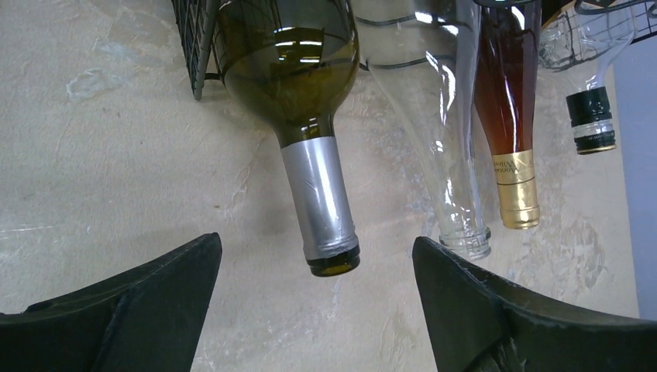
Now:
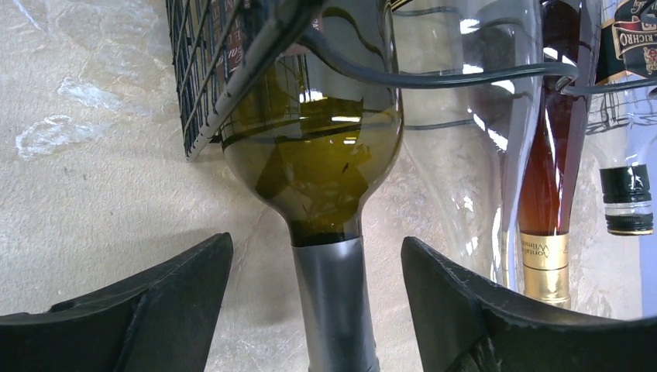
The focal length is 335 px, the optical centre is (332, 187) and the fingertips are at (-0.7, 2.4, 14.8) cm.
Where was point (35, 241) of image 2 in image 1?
[88, 163]
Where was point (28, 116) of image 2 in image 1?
[73, 69]
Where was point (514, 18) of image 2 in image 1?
out of view
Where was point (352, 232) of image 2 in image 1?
[325, 133]
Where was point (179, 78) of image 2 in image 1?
[182, 33]
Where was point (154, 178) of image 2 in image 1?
[171, 115]
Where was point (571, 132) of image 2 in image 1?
[525, 57]
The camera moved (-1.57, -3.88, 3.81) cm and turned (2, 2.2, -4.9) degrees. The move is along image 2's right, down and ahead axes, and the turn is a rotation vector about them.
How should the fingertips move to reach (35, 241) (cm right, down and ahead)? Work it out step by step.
Same point in image 1: (88, 163)
Lens distortion: small
With the camera's turn undone = (88, 163) rotated by (-2, -2.2, 4.9) degrees = (71, 152)
Shift in y = 152 - 241 = -89 px
Pixels from centre = 152 - 187 = -35 px
Depth = (focal length * move down - pixels from centre * move ahead) / shift = (335 * (-3.88) - (-35) * 3.81) / (-89) = (-1299.8 - (-133.35)) / (-89) = -1166.45 / (-89) = 13.1 cm
Right of the camera ≈ -11.8 cm
Down from the camera ≈ 2.1 cm
From the fingertips = (right, down, depth) - fingertips = (-11.8, 2.1, 13.1) - (-0.7, 2.4, 14.8) = (-11.1, -0.3, -1.7) cm
Between the fingers? no
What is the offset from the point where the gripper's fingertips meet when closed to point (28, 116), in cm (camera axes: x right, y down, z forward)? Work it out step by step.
Same point in image 1: (73, 69)
Lens distortion: small
With the camera's turn undone = (73, 69) rotated by (-2, -2.2, 4.9) degrees = (66, 56)
Shift in y = 56 - 116 = -60 px
Pixels from centre = 56 - 187 = -131 px
Depth = (focal length * move down - pixels from centre * move ahead) / shift = (335 * (-3.88) - (-131) * 3.81) / (-60) = (-1299.8 - (-499.11)) / (-60) = -800.69 / (-60) = 13.3 cm
Right of the camera ≈ -12.3 cm
Down from the camera ≈ -2.8 cm
From the fingertips = (right, down, depth) - fingertips = (-12.3, -2.8, 13.3) - (-0.7, 2.4, 14.8) = (-11.6, -5.2, -1.5) cm
Between the fingers? no
